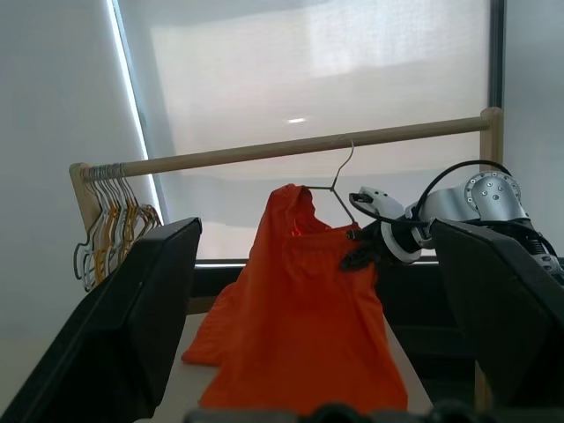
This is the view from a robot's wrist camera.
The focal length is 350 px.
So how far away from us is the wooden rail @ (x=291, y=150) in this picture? Its depth is about 25.5 inches.
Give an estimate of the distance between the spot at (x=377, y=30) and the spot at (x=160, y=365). About 47.6 inches.
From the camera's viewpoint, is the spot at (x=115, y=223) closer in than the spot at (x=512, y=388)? nope
